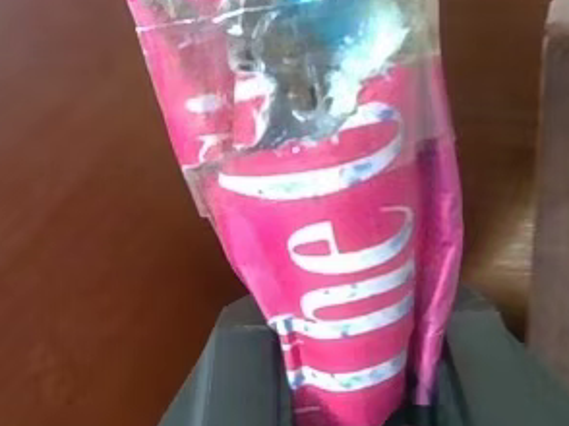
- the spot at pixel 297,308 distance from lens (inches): 3
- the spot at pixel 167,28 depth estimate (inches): 3
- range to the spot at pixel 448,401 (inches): 3
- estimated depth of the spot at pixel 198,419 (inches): 3
